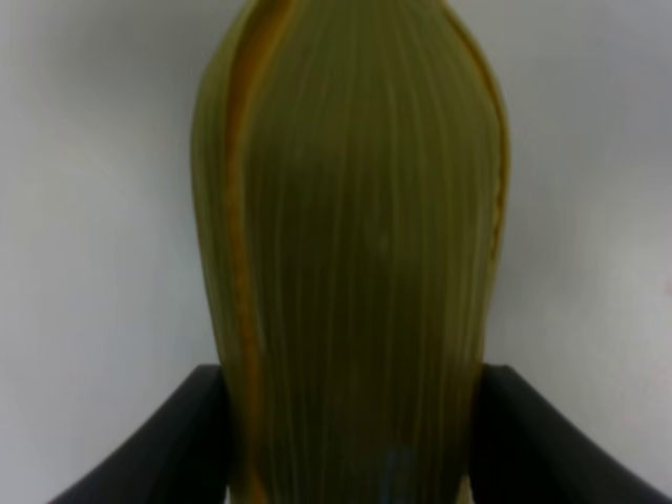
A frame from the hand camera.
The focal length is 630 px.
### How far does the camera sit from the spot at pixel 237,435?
10.4 centimetres

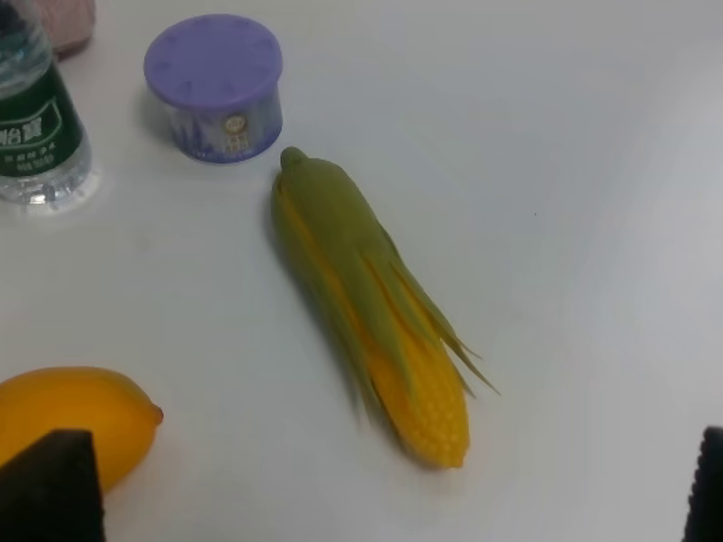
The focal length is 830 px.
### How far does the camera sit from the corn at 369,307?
39.8 centimetres

